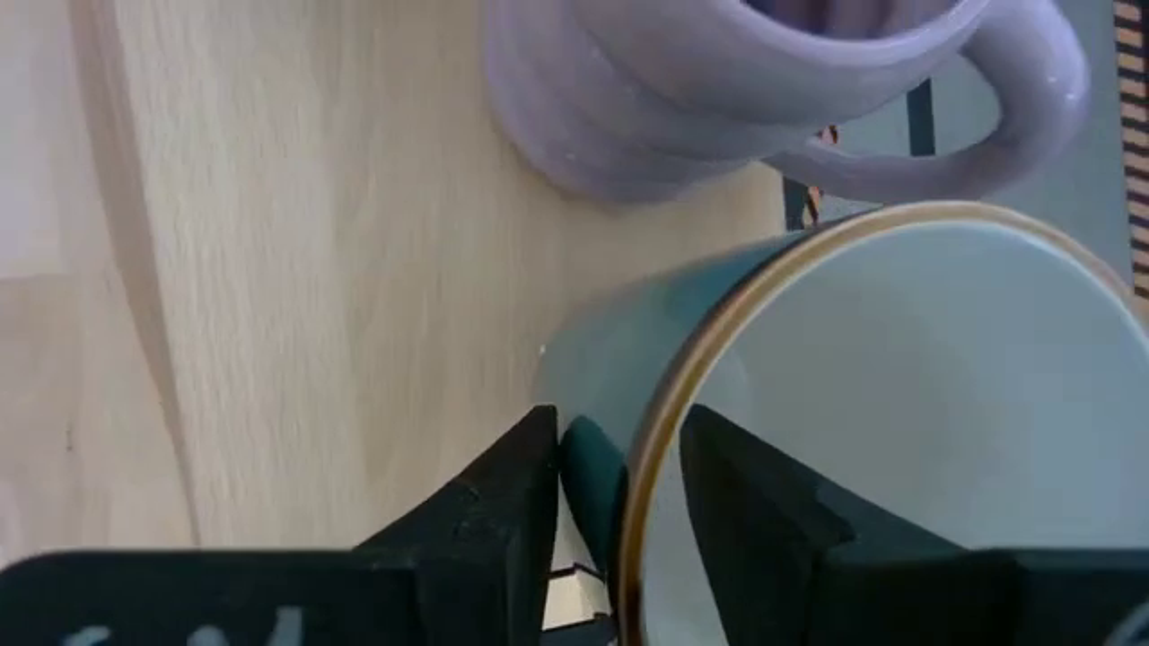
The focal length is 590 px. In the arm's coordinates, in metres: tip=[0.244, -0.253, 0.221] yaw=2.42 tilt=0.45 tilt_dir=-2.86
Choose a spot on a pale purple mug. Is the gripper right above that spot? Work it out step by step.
Pale purple mug: at (656, 92)
Going straight down, the gripper lands at: (542, 389)
Error right in the picture ≈ 0.001 m
Error up in the picture ≈ 0.058 m
Picture right, in the arm's axes = (cos(yaw), sin(yaw)) = (cos(2.42), sin(2.42)) = (-0.751, 0.661)
Picture up, in the arm's axes = (-sin(yaw), cos(yaw)) = (-0.661, -0.751)
Move = error right · picture right + error up · picture up = 0.001 · (-0.751, 0.661) + 0.058 · (-0.661, -0.751) = (-0.039, -0.043) m
Target = tip + move = (0.244, -0.253) + (-0.039, -0.043) = (0.205, -0.296) m
Distance to move = √((-0.039)² + (-0.043)²) = 0.058 m
Lined up (within 0.02 m)? 0.058 ≥ 0.02, so no
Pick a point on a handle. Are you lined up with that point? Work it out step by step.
Handle: at (1024, 47)
Going straight down, the gripper lands at: (542, 389)
Error right in the picture ≈ 0.060 m
Error up in the picture ≈ 0.066 m
Picture right, in the arm's axes = (cos(yaw), sin(yaw)) = (cos(2.42), sin(2.42)) = (-0.751, 0.661)
Picture up, in the arm's axes = (-sin(yaw), cos(yaw)) = (-0.661, -0.751)
Move = error right · picture right + error up · picture up = 0.060 · (-0.751, 0.661) + 0.066 · (-0.661, -0.751) = (-0.089, -0.010) m
Target = tip + move = (0.244, -0.253) + (-0.089, -0.010) = (0.155, -0.263) m
Distance to move = √((-0.089)² + (-0.010)²) = 0.090 m
Lined up (within 0.02 m)? 0.090 ≥ 0.02, so no
